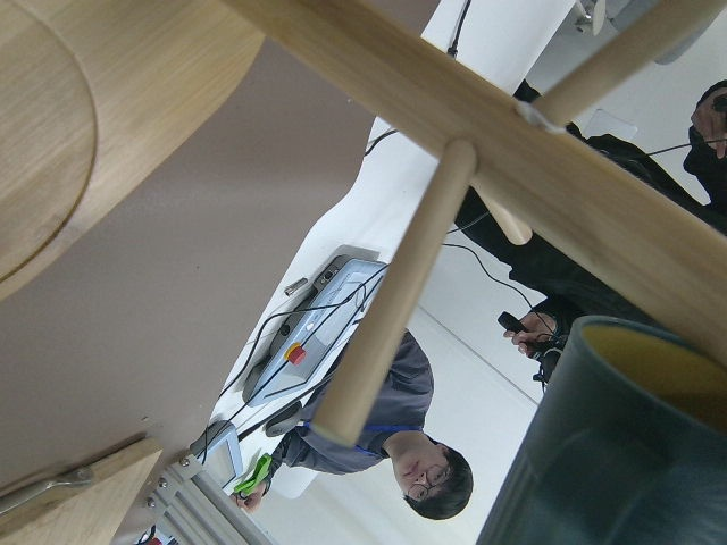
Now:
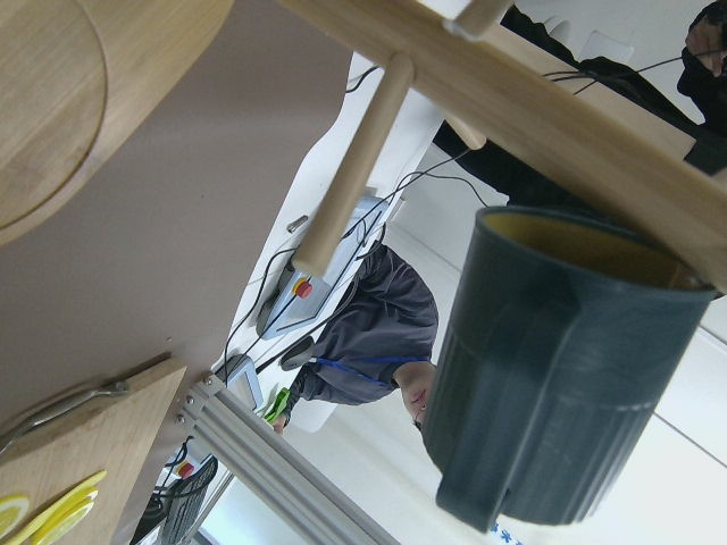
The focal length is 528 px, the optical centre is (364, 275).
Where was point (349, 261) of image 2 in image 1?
[346, 325]
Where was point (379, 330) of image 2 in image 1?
hidden
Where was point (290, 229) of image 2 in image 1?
[287, 292]
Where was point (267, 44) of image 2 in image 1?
[285, 109]
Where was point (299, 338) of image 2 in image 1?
[287, 404]
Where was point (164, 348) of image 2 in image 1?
[138, 428]
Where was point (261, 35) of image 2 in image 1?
[280, 99]
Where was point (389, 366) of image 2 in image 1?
[379, 435]
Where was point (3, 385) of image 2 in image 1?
out of view
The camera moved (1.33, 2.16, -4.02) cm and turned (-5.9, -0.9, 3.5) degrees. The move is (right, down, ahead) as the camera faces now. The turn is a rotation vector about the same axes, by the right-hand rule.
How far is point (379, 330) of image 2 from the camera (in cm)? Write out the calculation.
Same point in image 1: hidden, so can't triangulate
Depth by eye ≈ 156.3 cm
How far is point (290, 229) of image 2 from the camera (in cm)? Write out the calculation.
Same point in image 1: (287, 292)
Lens distortion: small
With the camera's turn undone = (287, 292) rotated by (5.9, 0.9, -3.5) degrees = (295, 242)
Disparity in y = 242 - 229 = 13 px
Pixels from centre = 242 - 275 = -33 px
Depth = (focal length · move down - pixels from centre · move ahead) / disparity = (528 · 2.16 - (-33) · (-4.02)) / 13 = (1140.48 - 132.66) / 13 = 1007.82 / 13 = 77.5 cm
